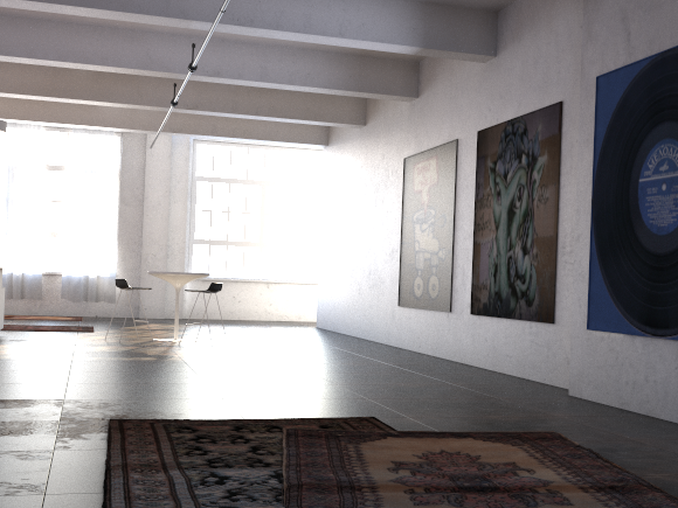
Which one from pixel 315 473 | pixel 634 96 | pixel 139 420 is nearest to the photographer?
pixel 315 473

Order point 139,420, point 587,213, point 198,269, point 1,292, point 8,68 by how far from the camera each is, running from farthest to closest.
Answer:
point 198,269 → point 8,68 → point 1,292 → point 587,213 → point 139,420

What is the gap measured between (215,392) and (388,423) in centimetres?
199

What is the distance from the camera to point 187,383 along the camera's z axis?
8.88 metres

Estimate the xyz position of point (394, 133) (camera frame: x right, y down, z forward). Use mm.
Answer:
(824, -1779, 15352)

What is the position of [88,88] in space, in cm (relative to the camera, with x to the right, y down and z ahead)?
(-372, -248, 1613)

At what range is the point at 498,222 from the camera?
11.1m

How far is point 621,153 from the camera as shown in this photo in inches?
315

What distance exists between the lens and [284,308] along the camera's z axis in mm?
22581

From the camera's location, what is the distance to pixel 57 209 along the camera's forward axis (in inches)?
848

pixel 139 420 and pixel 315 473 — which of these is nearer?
pixel 315 473

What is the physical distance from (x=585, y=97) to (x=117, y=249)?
1458 centimetres

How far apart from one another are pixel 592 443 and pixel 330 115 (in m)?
11.6

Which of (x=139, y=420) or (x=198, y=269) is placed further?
(x=198, y=269)

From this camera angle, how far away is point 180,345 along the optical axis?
541 inches

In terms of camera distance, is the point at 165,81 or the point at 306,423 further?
the point at 165,81

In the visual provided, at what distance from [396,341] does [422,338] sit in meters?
1.20

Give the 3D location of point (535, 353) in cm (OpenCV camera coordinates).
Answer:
(193, 97, 999)

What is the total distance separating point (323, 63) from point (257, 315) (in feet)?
30.9

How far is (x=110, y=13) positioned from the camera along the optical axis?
10.6m

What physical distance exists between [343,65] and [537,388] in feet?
20.7

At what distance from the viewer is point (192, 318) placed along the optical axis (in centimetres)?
2214

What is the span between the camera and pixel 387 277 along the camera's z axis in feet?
50.4
